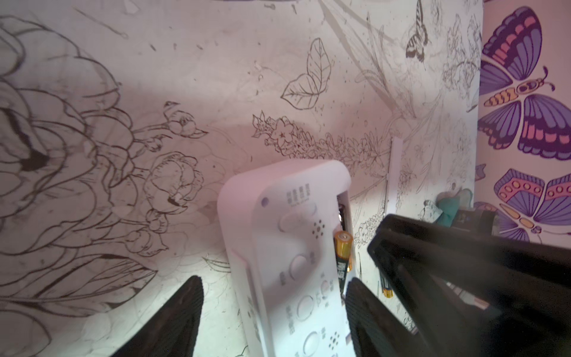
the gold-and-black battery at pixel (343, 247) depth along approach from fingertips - 0.03 meters.
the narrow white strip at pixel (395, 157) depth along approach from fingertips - 0.17 meters.
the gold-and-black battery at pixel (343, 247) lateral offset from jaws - 0.04 meters right.
